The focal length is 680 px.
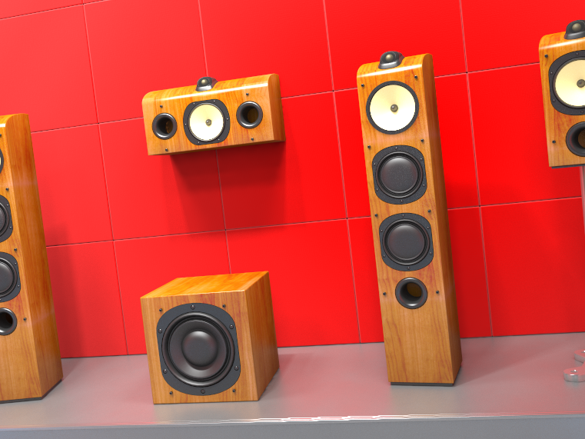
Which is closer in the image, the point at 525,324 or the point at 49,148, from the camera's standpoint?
the point at 525,324

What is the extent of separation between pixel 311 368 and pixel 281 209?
2.11 feet

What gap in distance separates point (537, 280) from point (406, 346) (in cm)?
71

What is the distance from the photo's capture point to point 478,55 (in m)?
2.54

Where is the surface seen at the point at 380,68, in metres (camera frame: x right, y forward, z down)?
(0.27, 2.11, -0.47)

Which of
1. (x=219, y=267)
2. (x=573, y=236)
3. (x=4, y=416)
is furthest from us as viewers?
(x=219, y=267)

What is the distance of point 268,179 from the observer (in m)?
2.73

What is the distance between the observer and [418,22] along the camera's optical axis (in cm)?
257

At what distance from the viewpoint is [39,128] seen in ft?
9.47

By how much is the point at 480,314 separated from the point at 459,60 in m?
0.96

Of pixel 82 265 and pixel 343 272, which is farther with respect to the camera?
pixel 82 265

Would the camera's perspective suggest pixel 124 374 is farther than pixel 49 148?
No

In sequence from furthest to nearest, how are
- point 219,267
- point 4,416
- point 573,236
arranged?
point 219,267, point 573,236, point 4,416

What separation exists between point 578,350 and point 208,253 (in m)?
1.41

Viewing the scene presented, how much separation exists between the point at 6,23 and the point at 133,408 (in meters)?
1.75

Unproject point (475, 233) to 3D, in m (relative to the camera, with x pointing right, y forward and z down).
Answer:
(0.69, 2.61, 0.05)

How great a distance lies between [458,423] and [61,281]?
1.82 metres

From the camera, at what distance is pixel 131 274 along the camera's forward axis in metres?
2.88

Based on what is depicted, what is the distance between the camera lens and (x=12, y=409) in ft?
7.70

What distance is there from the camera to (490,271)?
2611 millimetres

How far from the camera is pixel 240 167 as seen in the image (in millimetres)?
2744

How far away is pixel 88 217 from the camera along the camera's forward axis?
2.89 meters

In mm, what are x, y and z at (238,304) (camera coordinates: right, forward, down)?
(-171, 2159, 268)
